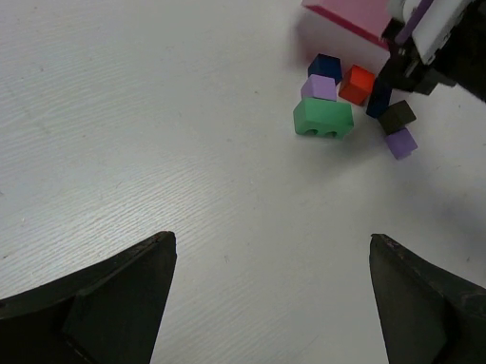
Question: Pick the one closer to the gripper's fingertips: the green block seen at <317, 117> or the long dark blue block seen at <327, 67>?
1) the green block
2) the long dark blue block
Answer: 1

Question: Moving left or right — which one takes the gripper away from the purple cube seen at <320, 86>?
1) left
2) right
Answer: 1

